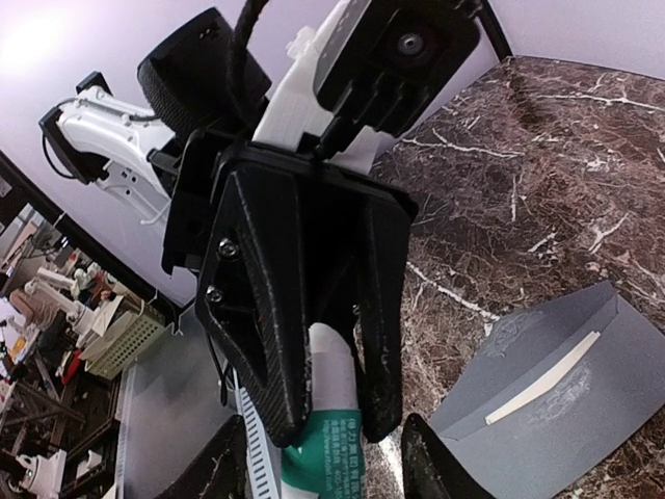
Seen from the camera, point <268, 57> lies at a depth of 0.60 m.
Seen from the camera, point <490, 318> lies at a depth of 0.34 m.
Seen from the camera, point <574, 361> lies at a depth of 0.25 m.
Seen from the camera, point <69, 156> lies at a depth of 0.33 m.
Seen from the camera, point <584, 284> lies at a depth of 0.29 m.
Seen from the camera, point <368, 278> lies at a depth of 0.11 m.
